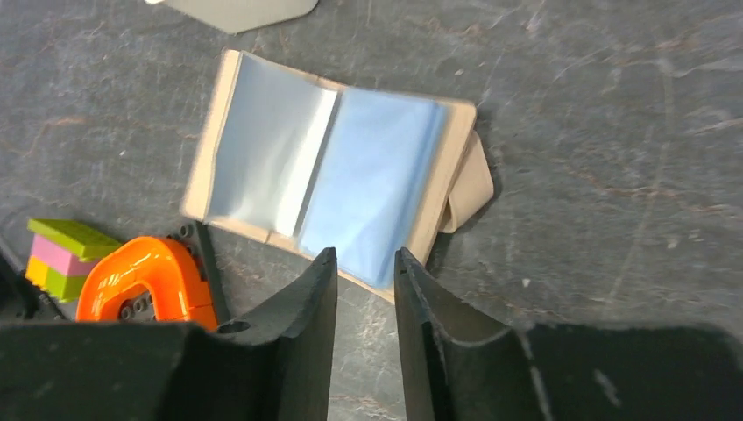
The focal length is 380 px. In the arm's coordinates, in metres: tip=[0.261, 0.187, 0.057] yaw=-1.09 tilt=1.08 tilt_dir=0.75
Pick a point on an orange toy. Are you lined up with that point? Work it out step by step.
Orange toy: at (151, 267)
Spot straight below the gripper: (413, 255)
Error right in the image: about -0.177 m
Error up in the image: about -0.007 m
Image right, in the arm's axes = (cos(yaw), sin(yaw)) = (cos(-1.09), sin(-1.09)) = (0.462, -0.887)
Image up, in the arm's axes = (-sin(yaw), cos(yaw)) = (0.887, 0.462)
Move = error right * image right + error up * image up = -0.177 * (0.462, -0.887) + (-0.007) * (0.887, 0.462) = (-0.088, 0.154) m
Goal = tip + move = (0.261, 0.187) + (-0.088, 0.154) = (0.173, 0.341) m
Distance to move = sqrt((-0.088)^2 + 0.154^2) = 0.177 m
Lined up (within 0.02 m)? 0.177 >= 0.02, so no
